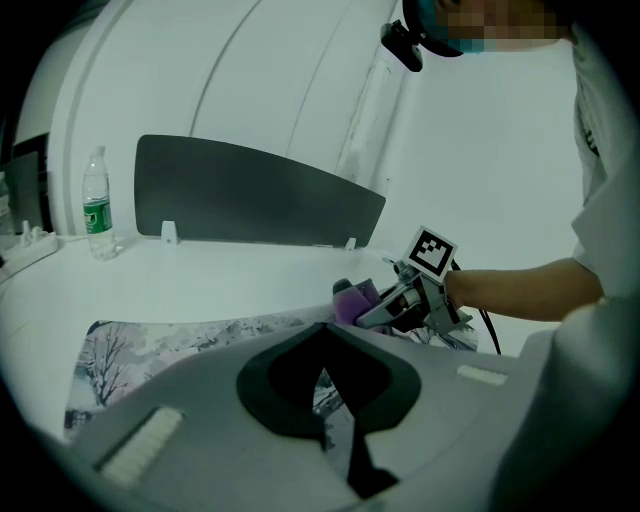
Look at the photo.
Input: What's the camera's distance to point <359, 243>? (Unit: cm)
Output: roughly 64.5 centimeters
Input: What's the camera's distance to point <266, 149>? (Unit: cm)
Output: roughly 40.8 centimeters
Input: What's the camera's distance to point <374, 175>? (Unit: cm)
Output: roughly 63.6 centimeters
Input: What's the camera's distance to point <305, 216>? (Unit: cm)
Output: roughly 45.5 centimeters
